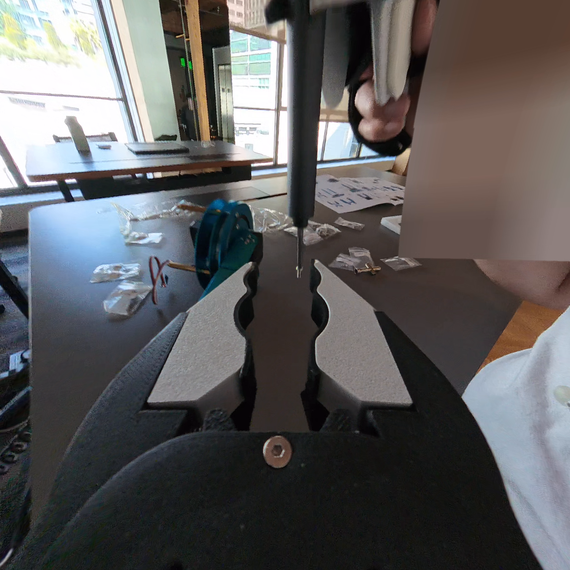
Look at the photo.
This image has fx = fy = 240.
Q: Check if the spot at pixel 128,324 is closer to camera than the spot at pixel 270,210. (Y/N)
A: Y
Q: Find the distance between the spot at pixel 270,210 and the spot at pixel 295,51. Measure in mm.
A: roughly 480 mm
Q: How far are the spot at pixel 25,88 and the spot at pixel 564,488 from each other in mm?
A: roughly 3838 mm
Q: If I'm looking through this camera, how far away is the spot at pixel 295,51 in mm?
A: roughly 101 mm
Q: Find which of the spot at pixel 347,205 and the spot at pixel 25,88 lies farther from the camera.
A: the spot at pixel 25,88
Q: Tell me the distance from the camera to the spot at pixel 564,488. Measure in mm.
A: roughly 114 mm
Q: What distance separates the spot at pixel 226,88 from the camera in mm?
A: roughly 2670 mm
Q: What distance separates the spot at pixel 226,88 from the spot at pixel 128,324 in mm?
A: roughly 3314 mm
